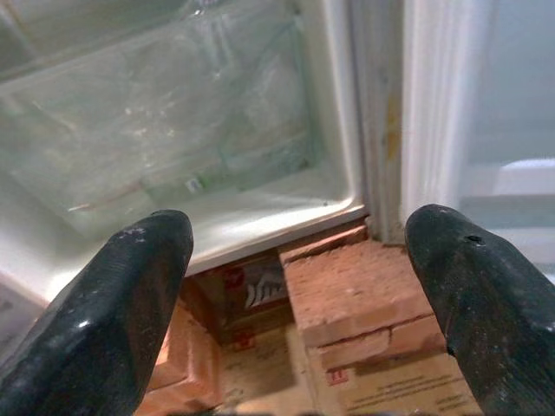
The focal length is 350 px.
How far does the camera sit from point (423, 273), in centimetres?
~9.1cm.
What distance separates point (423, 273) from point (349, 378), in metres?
~0.484m.
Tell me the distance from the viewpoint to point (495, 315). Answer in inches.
~2.5in.
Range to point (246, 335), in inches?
~23.5in.
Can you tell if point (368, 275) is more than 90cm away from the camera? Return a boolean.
False
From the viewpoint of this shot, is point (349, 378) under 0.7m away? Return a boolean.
True
